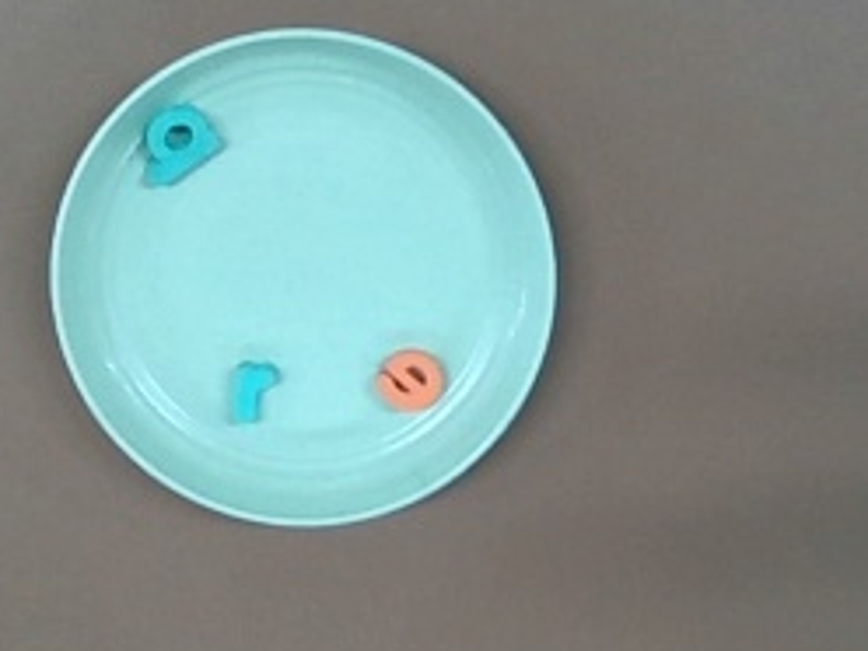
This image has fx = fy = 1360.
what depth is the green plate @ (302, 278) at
55.4cm
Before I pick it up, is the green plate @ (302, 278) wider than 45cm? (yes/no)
no
